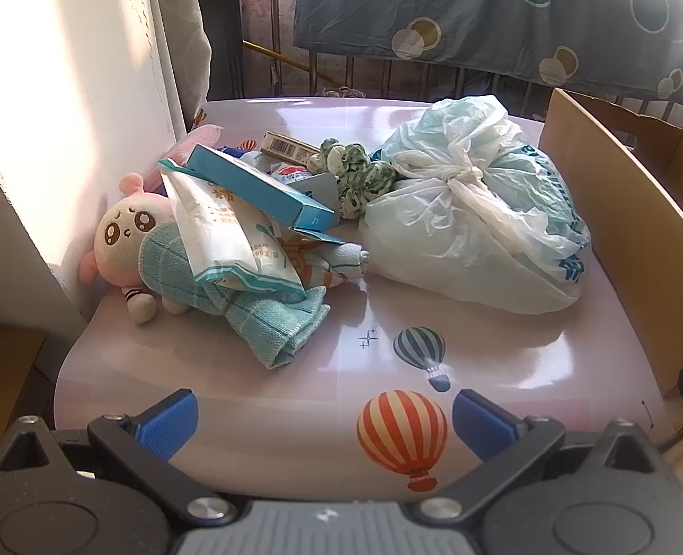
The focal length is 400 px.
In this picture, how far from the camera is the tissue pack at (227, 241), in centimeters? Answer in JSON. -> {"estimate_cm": 24.7}
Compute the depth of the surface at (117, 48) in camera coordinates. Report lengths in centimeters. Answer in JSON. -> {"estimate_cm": 31.8}
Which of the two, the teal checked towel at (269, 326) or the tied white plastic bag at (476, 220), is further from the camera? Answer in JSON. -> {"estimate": "tied white plastic bag"}
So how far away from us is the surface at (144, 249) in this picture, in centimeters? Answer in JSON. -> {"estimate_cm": 27.4}
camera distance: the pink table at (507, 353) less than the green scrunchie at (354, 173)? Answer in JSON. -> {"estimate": true}
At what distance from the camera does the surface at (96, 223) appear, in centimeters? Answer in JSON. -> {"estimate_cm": 34.4}
